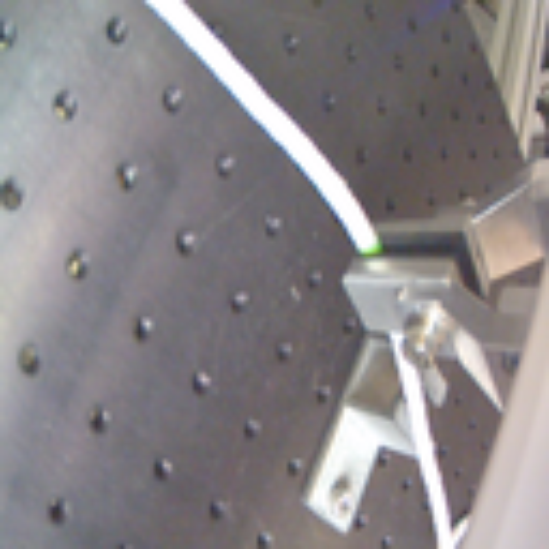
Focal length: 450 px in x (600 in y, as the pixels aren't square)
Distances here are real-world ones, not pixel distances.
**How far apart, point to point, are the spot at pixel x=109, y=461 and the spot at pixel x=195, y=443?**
about 3.0 cm

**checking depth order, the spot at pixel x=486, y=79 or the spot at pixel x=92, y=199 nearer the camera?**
the spot at pixel x=92, y=199

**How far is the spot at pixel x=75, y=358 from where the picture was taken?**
about 12.2 cm

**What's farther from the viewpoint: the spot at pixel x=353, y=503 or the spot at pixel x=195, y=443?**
the spot at pixel x=353, y=503

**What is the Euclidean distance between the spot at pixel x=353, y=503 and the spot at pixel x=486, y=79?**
about 22.4 cm

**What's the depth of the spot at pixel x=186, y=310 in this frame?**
about 14.4 cm

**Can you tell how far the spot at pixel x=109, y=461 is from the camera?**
about 12.7 cm

